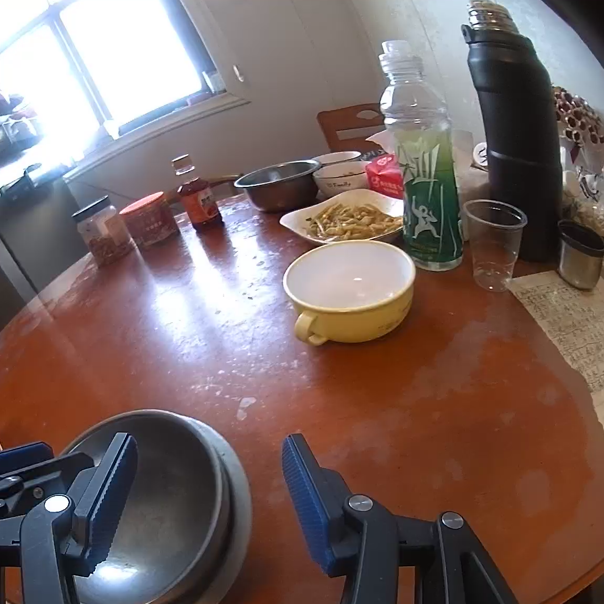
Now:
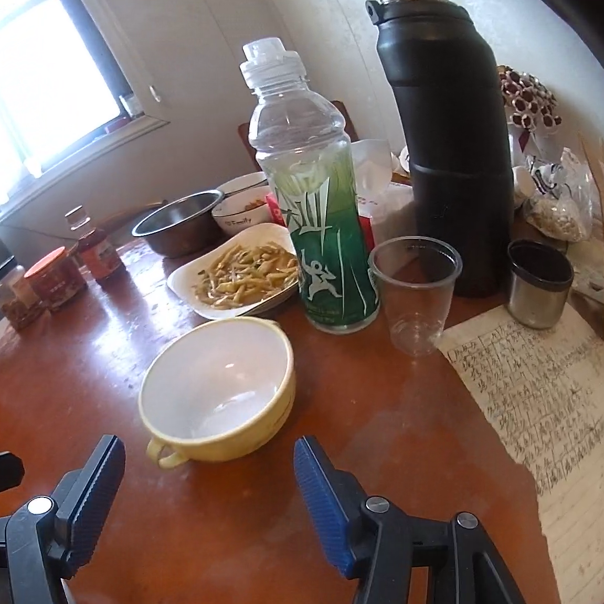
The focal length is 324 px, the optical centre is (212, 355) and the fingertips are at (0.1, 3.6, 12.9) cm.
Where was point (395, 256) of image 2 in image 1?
[481, 211]
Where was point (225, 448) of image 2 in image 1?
[367, 322]
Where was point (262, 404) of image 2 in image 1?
[396, 291]
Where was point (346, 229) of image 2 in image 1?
[446, 185]
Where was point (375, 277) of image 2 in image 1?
[466, 224]
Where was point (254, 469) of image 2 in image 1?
[380, 354]
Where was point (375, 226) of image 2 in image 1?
[461, 194]
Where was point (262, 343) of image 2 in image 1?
[387, 258]
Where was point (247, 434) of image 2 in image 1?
[386, 310]
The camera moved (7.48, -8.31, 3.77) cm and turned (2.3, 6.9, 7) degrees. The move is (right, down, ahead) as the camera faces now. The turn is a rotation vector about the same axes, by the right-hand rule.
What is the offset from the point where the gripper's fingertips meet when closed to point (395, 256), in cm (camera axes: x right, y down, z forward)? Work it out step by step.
In image 1: (481, 211)
Lens distortion: too large to triangulate
Depth by eye ~ 20.4 cm
Right of the camera ~ 13.5 cm
Down from the camera ~ -7.4 cm
From the fingertips = (right, down, depth) - fingertips = (13.5, -7.4, 20.4) - (0.1, 3.6, 12.9) = (13.4, -11.0, 7.5) cm
Between the fingers? no
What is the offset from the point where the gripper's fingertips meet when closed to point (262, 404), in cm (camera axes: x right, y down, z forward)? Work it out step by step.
In image 1: (396, 291)
Lens distortion: too large to triangulate
Depth by eye ~ 23.2 cm
Right of the camera = (x - centre x) * depth / focal length = (262 - 212) * 23.2 / 324 = 3.6 cm
Down from the camera = (y - centre y) * depth / focal length = (404 - 355) * 23.2 / 324 = 3.5 cm
From the fingertips = (right, down, depth) - fingertips = (3.6, 3.5, 23.2) - (0.1, 3.6, 12.9) = (3.5, -0.1, 10.3) cm
Between the fingers? no
